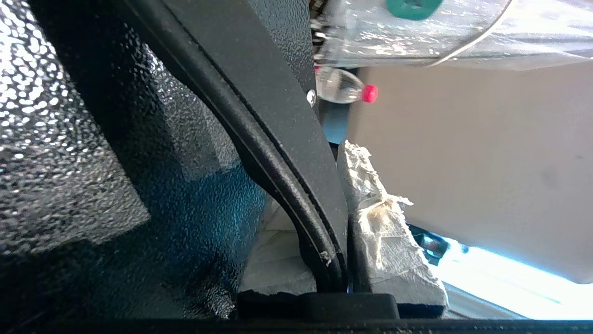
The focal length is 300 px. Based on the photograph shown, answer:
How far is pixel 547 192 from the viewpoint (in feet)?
1.784

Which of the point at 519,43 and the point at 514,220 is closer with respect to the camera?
the point at 519,43

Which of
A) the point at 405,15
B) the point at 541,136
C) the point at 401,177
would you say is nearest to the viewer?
the point at 405,15

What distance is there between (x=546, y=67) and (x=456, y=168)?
0.730 feet

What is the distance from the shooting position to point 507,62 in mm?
467

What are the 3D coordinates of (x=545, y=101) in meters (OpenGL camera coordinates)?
(0.430, 0.114, -0.512)

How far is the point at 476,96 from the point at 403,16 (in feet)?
0.794

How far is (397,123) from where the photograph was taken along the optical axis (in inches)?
24.95

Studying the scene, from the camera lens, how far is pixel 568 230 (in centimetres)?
54.6

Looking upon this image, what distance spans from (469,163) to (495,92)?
0.142m

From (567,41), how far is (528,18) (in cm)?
8.3

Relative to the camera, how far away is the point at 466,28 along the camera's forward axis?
43.0 cm

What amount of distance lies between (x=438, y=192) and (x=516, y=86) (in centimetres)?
24.3

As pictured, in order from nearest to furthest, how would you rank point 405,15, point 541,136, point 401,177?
point 405,15
point 541,136
point 401,177

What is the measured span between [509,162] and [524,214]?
0.107 m

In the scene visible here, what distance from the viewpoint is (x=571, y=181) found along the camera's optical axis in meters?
0.522

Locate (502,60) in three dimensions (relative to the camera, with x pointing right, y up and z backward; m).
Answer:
(0.322, 0.169, -0.465)

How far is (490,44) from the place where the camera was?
0.441 metres

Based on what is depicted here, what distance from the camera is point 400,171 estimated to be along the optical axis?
2.164ft

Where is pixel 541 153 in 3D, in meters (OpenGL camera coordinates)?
(0.441, 0.026, -0.534)

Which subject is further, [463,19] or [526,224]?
[526,224]

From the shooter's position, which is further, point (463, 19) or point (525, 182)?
point (525, 182)

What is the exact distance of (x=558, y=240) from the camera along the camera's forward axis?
55.9cm
